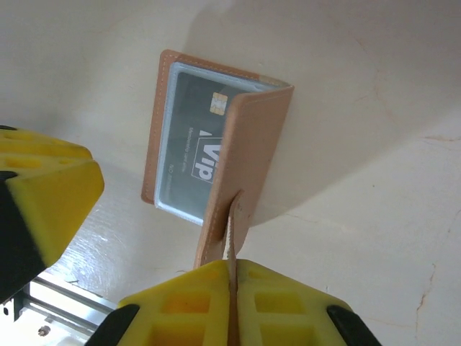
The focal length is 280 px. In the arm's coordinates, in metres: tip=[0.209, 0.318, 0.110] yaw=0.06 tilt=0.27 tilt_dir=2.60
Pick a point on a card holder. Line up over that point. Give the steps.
Card holder: at (255, 114)
Going straight down, the gripper lands at: (264, 182)
Offset right in the picture ≈ 0.003 m
Offset up in the picture ≈ 0.050 m
Picture right, in the arm's axes = (cos(yaw), sin(yaw)) = (cos(0.06), sin(0.06)) = (0.998, 0.060)
Picture up, in the arm's axes = (-sin(yaw), cos(yaw)) = (-0.060, 0.998)
Move = offset right * picture right + offset up * picture up = 0.003 * (0.998, 0.060) + 0.050 * (-0.060, 0.998) = (0.000, 0.050) m
Goal = tip + move = (0.209, 0.318) + (0.000, 0.050) = (0.209, 0.368) m
Length of the move = sqrt(0.000^2 + 0.050^2) = 0.050 m
Lined up before the move (within 0.02 m)? 0.050 >= 0.02, so no
